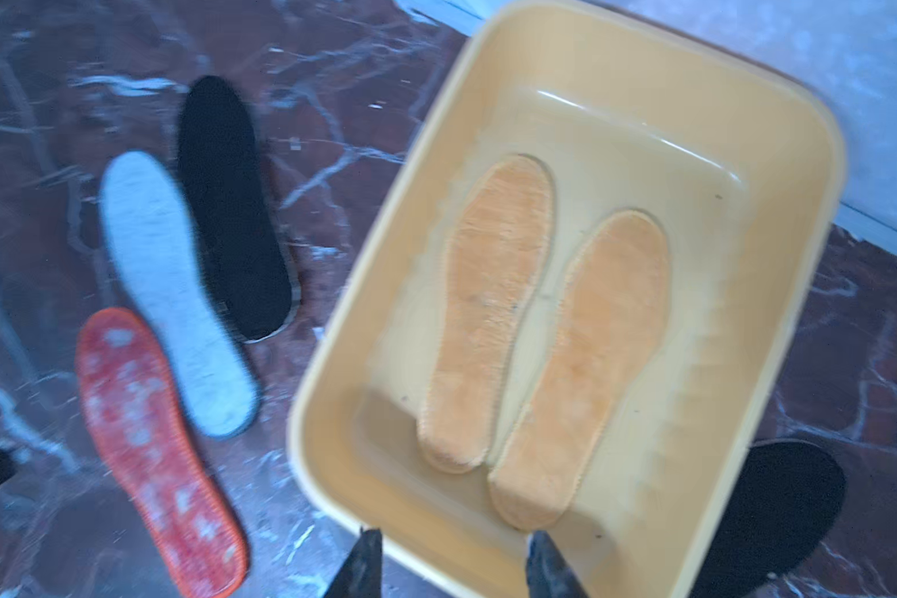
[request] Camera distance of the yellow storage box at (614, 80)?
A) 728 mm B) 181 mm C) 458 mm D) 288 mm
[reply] D) 288 mm
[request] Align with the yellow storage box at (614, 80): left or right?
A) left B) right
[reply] B) right
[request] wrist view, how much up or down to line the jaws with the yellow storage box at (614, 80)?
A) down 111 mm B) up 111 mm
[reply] B) up 111 mm
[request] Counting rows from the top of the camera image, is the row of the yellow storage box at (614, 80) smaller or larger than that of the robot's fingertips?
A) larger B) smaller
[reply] B) smaller
